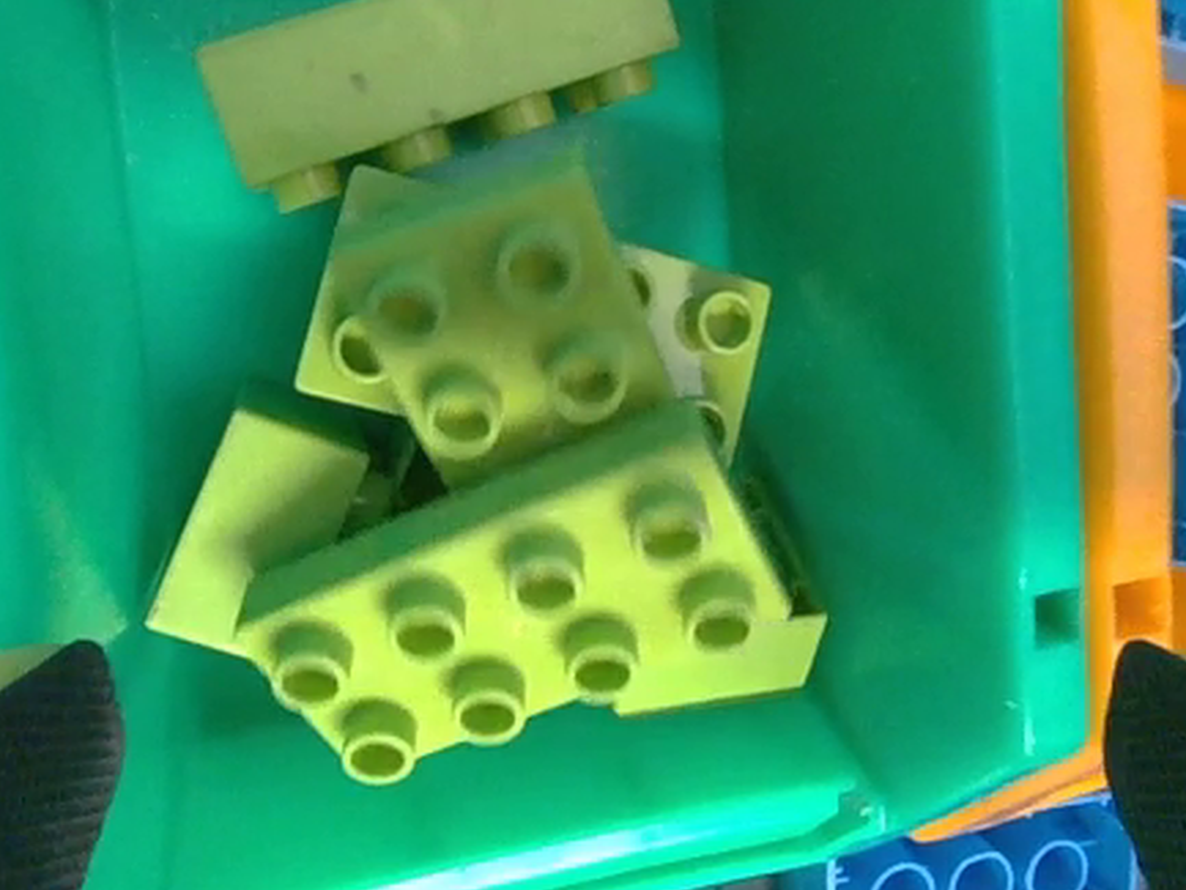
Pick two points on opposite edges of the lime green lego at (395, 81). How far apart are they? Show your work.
True span ≈ 6.2 cm
Edge pixels: (228, 133), (665, 0)
Span in pixels = √((665 - 228)² + (133 - 0)²) = 457 px
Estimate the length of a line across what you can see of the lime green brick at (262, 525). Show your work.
True span ≈ 3.3 cm
Edge pixels: (210, 648), (310, 416)
Span in pixels = √((310 - 210)² + (648 - 416)²) = 253 px
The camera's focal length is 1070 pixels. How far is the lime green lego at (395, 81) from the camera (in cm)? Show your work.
Distance = focal length × true span / span in pixels = 1070 × 6.2 / 457 = 14.5 cm
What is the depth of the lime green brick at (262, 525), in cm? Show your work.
Distance = focal length × true span / span in pixels = 1070 × 3.3 / 253 = 14.0 cm
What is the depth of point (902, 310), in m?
0.14
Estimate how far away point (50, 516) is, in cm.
10.4
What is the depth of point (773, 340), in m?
0.17
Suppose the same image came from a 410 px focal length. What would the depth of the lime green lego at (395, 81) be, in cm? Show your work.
Distance = focal length × true span / span in pixels = 410 × 6.2 / 457 = 5.6 cm
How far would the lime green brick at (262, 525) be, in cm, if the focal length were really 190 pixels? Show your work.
Distance = focal length × true span / span in pixels = 190 × 3.3 / 253 = 2.5 cm
